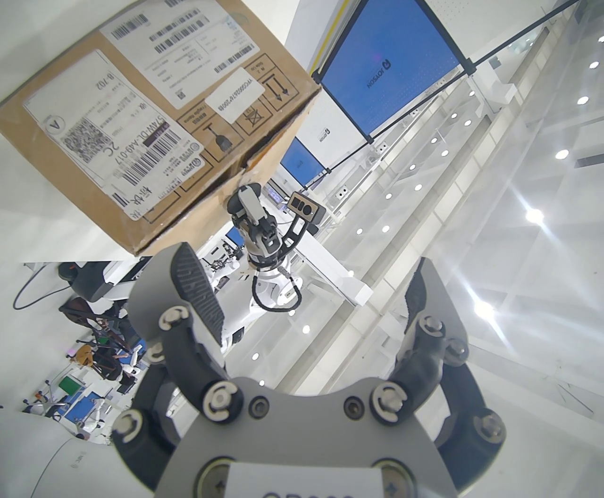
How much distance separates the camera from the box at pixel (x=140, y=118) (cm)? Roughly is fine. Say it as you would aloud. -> seventeen centimetres
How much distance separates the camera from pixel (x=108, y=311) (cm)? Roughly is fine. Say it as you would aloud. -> two hundred forty-nine centimetres
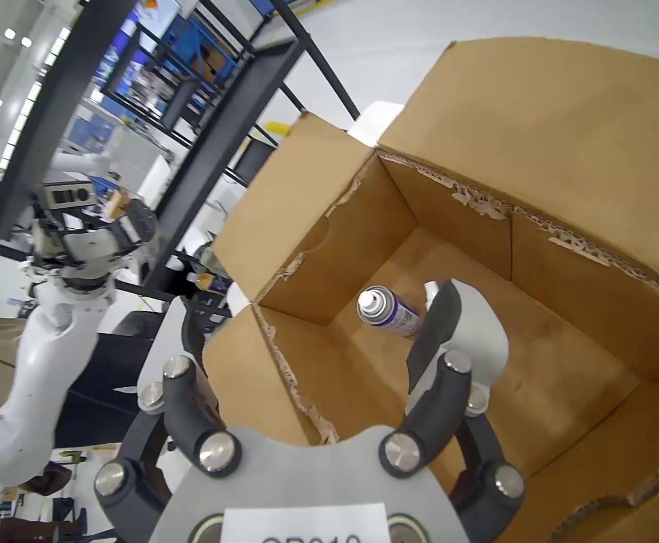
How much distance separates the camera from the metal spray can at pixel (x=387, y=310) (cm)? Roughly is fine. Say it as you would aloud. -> twenty-six centimetres
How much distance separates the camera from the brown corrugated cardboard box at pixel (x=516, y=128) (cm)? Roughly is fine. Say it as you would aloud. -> seventeen centimetres
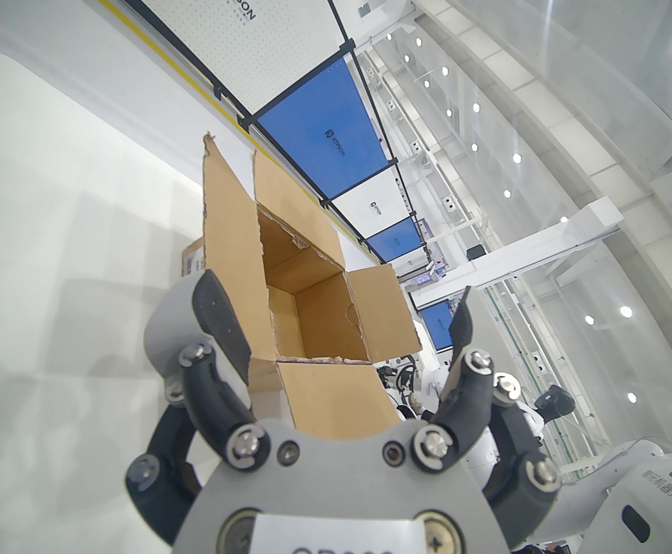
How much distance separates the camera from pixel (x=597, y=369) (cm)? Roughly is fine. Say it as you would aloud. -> four hundred eighty-three centimetres
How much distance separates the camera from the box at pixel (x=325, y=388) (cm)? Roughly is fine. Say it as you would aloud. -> thirty-one centimetres
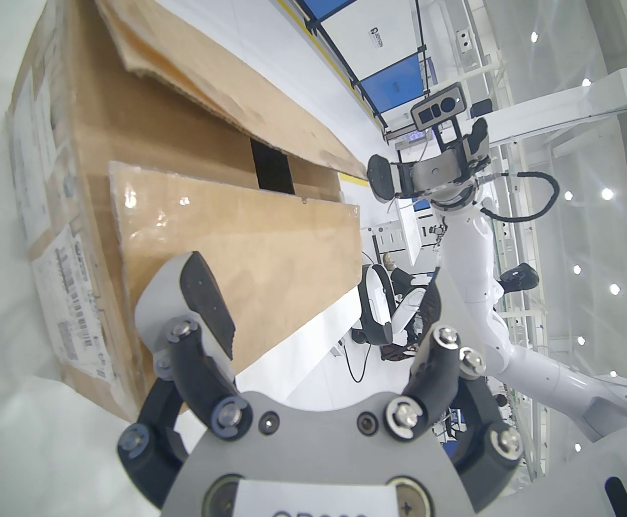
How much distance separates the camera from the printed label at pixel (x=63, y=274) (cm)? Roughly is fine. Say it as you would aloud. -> twelve centimetres
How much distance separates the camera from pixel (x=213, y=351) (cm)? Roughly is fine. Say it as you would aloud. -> eight centimetres
